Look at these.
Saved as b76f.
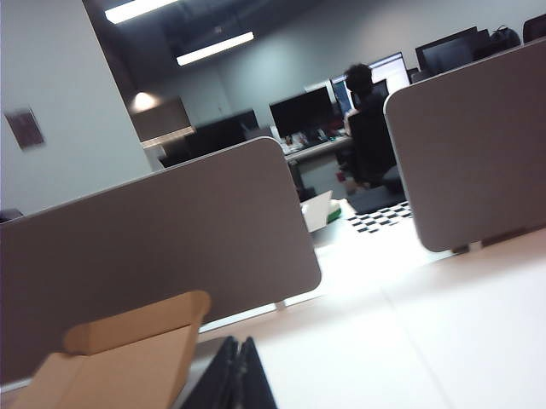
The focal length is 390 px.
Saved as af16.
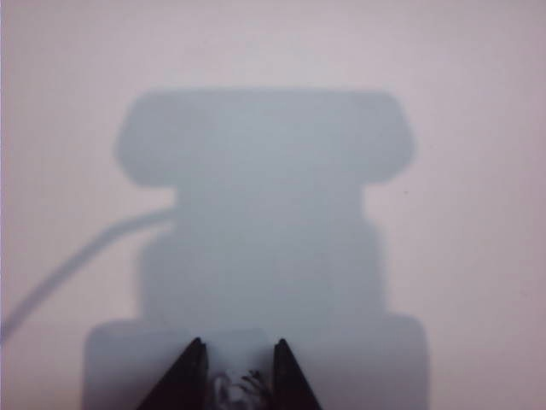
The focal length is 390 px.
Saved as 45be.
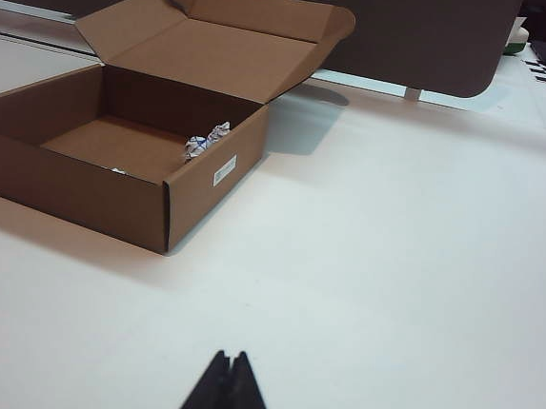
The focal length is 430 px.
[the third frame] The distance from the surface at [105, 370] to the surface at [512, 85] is 3 feet.
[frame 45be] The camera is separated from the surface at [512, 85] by 3 feet.
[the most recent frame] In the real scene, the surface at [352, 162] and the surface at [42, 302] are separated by 1 foot, point to point.
